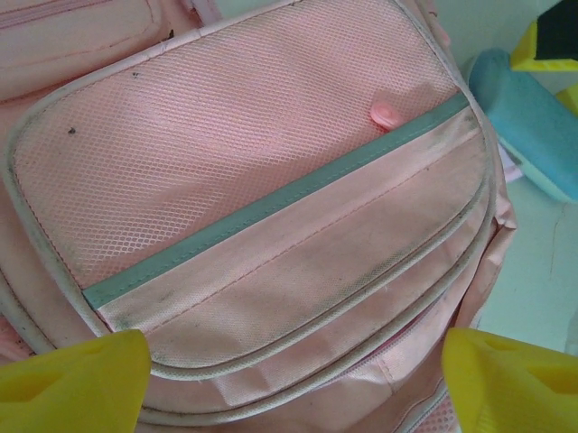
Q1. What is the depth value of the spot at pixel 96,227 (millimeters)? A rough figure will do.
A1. Close to 144mm.

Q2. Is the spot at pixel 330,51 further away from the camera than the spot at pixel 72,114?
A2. Yes.

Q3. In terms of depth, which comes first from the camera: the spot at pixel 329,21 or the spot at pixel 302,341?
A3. The spot at pixel 302,341 is closer.

